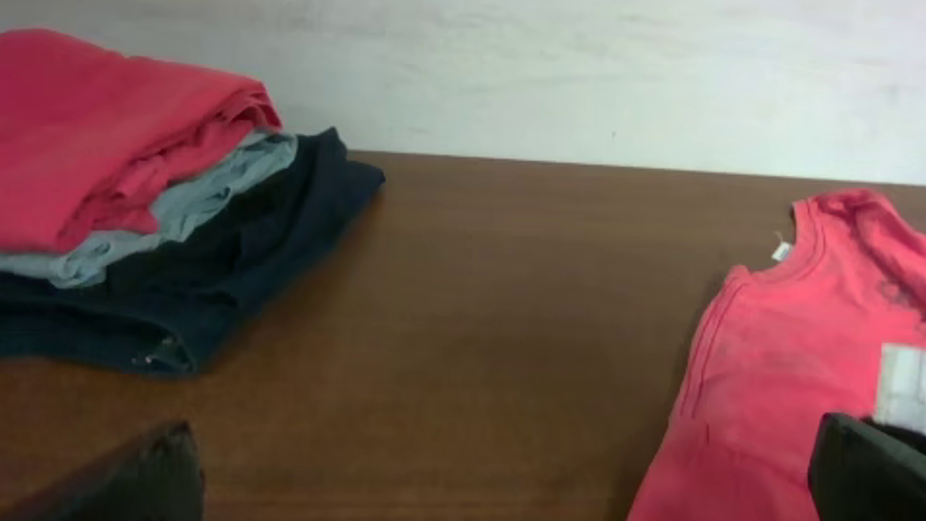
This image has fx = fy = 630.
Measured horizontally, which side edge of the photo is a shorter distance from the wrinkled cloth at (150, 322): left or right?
left
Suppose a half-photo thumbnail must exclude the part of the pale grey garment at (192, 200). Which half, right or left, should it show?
right
